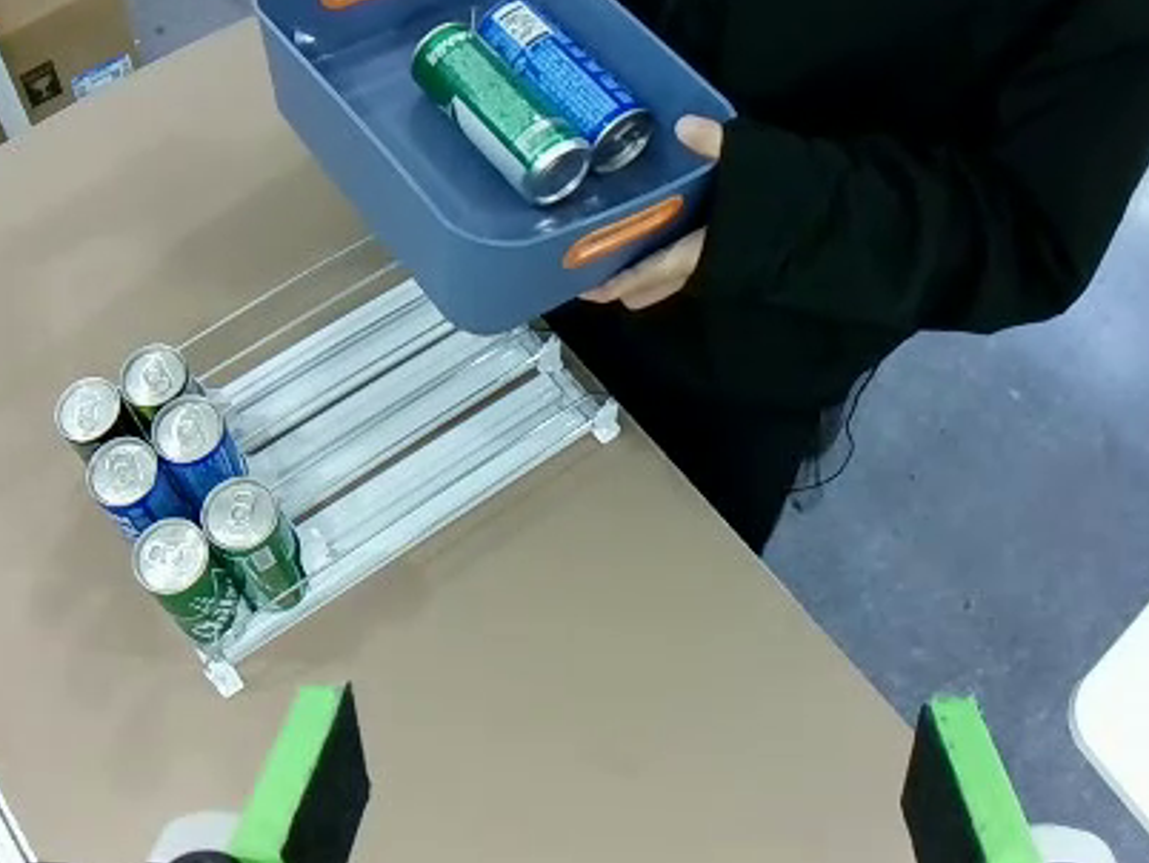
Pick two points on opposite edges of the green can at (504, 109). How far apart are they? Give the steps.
True size ≈ 4.8 cm
Opposite edges: (472, 142), (526, 87)
Size in pixels = √((526 − 472)² + (142 − 87)²) = 77 px
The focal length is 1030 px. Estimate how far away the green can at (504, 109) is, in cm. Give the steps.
Distance from the camera = focal length × true size / size in pixels = 1030 × 4.8 / 77 = 64.2 cm
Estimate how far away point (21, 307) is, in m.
0.85
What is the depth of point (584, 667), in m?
0.75
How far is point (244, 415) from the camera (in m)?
0.82
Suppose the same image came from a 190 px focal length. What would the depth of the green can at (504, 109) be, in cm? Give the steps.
Distance from the camera = focal length × true size / size in pixels = 190 × 4.8 / 77 = 11.8 cm
